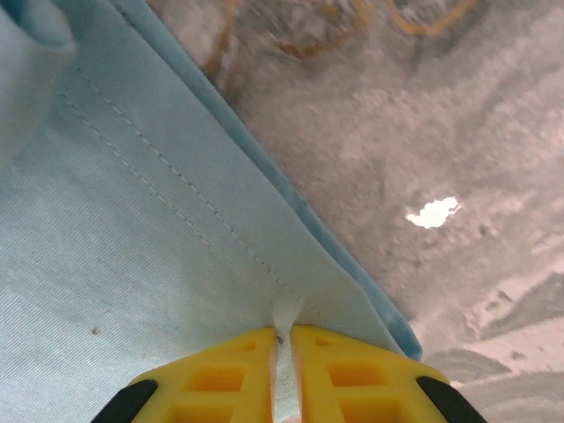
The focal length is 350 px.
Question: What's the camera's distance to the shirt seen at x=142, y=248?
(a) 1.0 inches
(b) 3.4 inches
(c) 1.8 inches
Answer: (b) 3.4 inches

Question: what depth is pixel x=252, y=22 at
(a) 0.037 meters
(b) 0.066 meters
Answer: (b) 0.066 meters

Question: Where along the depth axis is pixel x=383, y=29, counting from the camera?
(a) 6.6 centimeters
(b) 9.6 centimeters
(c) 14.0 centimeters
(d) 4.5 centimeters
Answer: (a) 6.6 centimeters

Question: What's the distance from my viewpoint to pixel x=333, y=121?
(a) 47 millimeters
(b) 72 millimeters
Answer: (b) 72 millimeters

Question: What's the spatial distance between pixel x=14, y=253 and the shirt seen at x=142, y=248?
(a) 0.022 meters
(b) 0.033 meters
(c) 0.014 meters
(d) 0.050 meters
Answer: (b) 0.033 meters

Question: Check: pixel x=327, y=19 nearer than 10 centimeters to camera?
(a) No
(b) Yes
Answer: (b) Yes

